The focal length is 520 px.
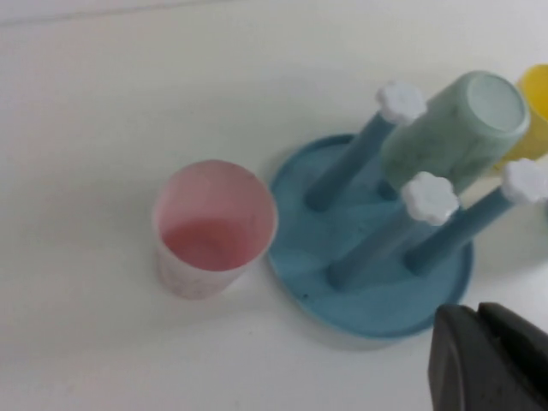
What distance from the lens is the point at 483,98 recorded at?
371mm

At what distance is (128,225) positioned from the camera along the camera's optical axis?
1.366 feet

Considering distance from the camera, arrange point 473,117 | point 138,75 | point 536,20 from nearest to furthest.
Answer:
point 473,117
point 138,75
point 536,20

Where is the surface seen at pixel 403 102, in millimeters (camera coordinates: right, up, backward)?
(90, 75, -353)

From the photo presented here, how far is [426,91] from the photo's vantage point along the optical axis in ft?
1.911

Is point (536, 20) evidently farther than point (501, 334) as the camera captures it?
Yes

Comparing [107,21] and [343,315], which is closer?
[343,315]

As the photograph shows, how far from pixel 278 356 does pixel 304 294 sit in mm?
54

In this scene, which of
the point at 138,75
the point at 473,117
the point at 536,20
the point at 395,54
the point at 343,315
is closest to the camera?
the point at 473,117

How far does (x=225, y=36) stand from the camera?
55.6 cm

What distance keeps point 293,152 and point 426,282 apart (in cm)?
17.0

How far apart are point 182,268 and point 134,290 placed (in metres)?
0.082

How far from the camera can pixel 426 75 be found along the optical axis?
0.596 meters

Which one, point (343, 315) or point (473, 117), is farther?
point (343, 315)

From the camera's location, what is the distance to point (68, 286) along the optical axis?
1.249 feet

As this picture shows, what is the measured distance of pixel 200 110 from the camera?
0.496 metres

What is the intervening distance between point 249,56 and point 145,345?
0.323 m

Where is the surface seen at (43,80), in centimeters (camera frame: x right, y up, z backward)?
(-20.6, 12.0, -47.3)

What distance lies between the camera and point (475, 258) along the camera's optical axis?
47.6 centimetres

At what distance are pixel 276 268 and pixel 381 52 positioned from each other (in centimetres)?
31.9

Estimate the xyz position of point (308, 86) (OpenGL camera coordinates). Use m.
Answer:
(0.040, 0.133, -0.546)

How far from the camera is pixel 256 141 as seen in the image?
49.2cm

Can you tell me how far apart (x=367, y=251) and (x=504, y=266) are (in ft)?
0.576
